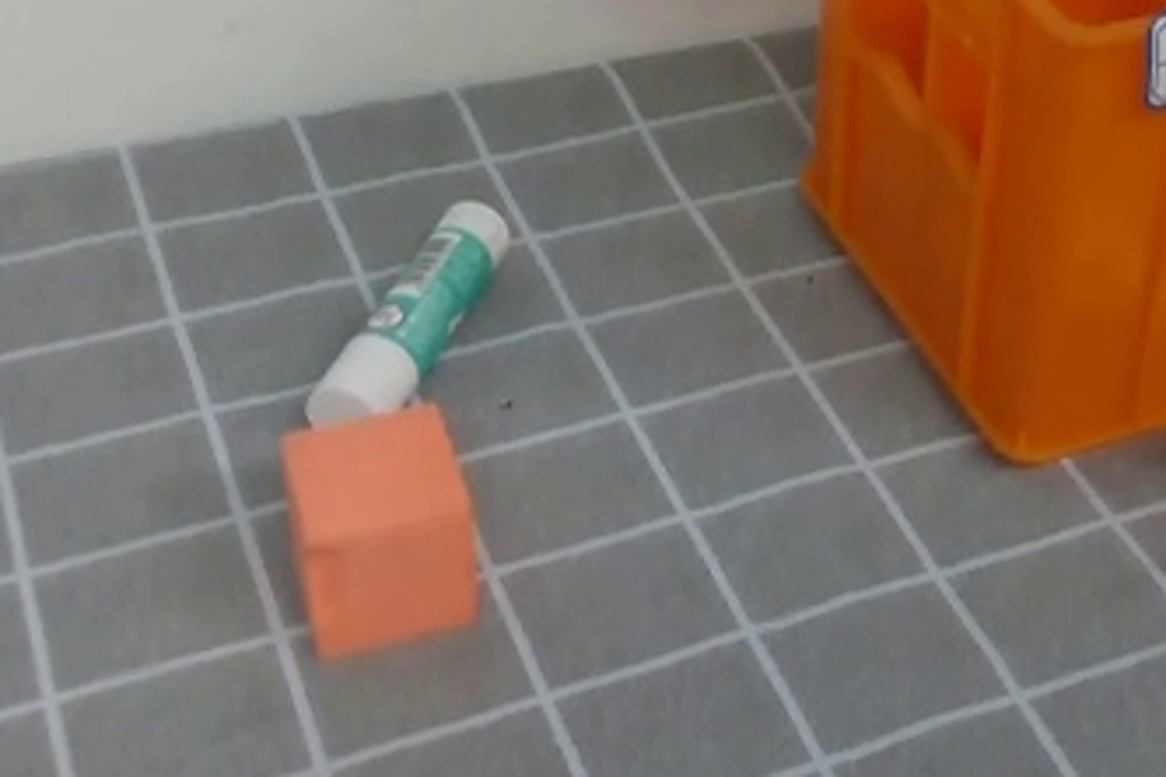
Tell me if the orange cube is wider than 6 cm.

No.

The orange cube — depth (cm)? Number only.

46.8

